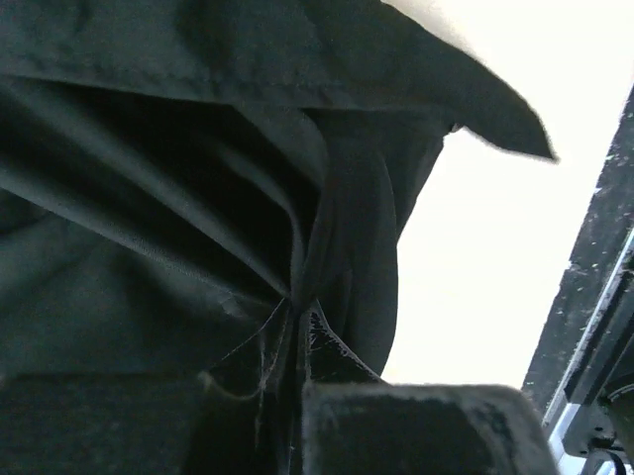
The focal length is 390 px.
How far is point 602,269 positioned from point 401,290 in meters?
0.133

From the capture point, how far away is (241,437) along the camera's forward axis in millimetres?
50

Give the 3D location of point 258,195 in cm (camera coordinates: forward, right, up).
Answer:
(19.0, -3.1, 2.2)

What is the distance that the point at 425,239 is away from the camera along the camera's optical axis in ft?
0.846

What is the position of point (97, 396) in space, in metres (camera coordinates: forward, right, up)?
(0.032, -0.019, -0.013)

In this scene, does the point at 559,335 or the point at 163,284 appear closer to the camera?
the point at 163,284

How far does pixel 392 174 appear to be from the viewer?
0.198 m

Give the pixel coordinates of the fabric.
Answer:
(178, 198)

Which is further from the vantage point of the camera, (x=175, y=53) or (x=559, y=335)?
(x=559, y=335)

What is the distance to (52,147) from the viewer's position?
0.166 m

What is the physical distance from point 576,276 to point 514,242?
2.12 inches

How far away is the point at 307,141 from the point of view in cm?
17.9

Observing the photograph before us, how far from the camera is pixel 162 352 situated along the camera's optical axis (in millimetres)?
206

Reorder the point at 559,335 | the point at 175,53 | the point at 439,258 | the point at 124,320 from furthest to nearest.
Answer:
the point at 559,335 → the point at 439,258 → the point at 124,320 → the point at 175,53

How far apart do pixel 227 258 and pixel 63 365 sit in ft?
0.367

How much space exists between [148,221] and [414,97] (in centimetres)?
13.4

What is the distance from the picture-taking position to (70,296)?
0.207 m

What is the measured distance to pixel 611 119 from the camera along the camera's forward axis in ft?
0.644
